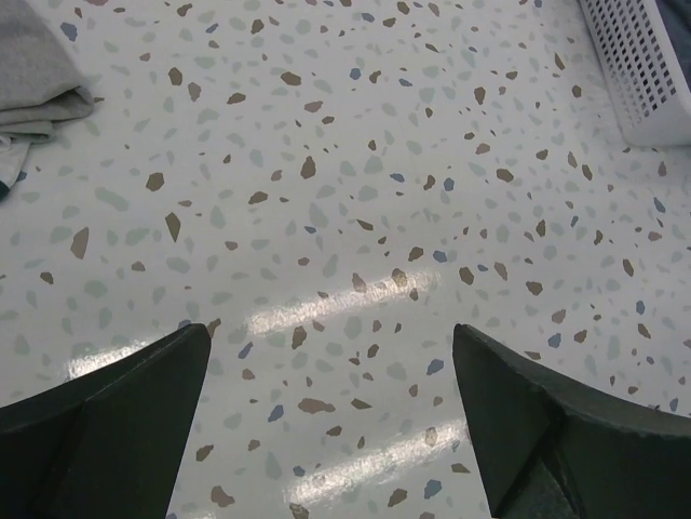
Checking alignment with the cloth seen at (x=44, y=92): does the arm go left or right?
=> left
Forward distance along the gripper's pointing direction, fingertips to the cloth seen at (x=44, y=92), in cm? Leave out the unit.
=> 25.8
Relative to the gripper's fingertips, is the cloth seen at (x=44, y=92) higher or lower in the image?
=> higher
